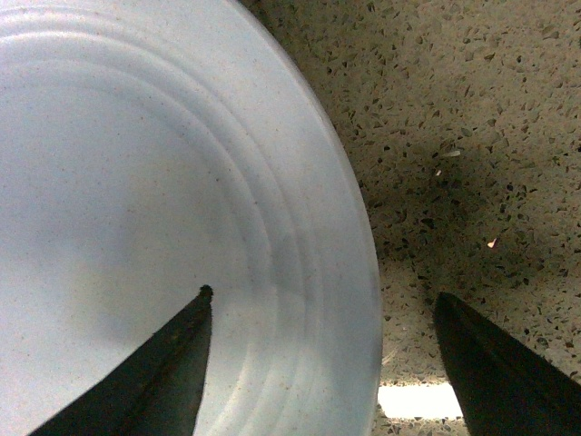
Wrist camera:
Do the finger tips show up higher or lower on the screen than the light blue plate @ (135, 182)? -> lower
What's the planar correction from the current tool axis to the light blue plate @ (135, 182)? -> left by 2.3 inches, then up by 0.8 inches
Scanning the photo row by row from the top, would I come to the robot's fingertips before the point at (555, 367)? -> yes
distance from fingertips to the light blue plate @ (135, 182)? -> approximately 2.8 inches
